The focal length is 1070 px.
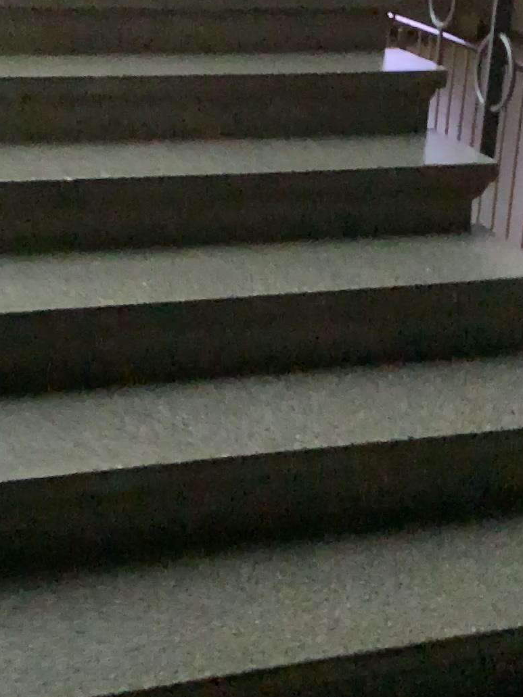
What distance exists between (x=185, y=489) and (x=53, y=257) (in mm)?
601

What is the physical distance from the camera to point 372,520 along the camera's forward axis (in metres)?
1.92

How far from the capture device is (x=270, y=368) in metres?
2.10

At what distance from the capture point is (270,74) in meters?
2.54

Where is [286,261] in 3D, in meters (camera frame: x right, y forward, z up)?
(0.05, 2.15, 0.17)

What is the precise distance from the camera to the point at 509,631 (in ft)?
5.60

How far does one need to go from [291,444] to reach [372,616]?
0.32 meters

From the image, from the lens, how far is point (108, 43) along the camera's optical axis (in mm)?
2591

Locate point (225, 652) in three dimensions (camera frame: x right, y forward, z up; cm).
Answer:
(-5, 159, -43)

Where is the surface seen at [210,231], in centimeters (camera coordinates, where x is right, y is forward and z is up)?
(-11, 229, 25)

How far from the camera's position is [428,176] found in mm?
2373

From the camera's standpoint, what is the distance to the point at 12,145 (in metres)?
2.34

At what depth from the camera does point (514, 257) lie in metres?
2.29

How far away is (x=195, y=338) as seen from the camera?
6.71 ft

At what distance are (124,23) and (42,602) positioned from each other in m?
1.56

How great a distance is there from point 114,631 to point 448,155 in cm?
136
